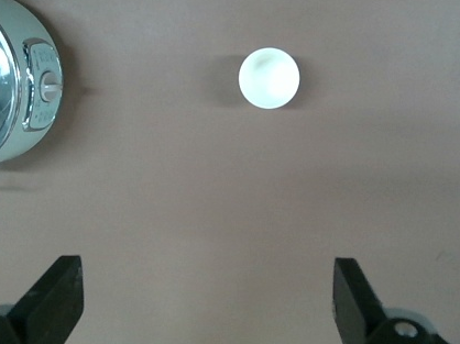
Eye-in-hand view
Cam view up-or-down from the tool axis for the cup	up
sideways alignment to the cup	right 5.6 centimetres
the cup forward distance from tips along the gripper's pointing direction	42.4 centimetres
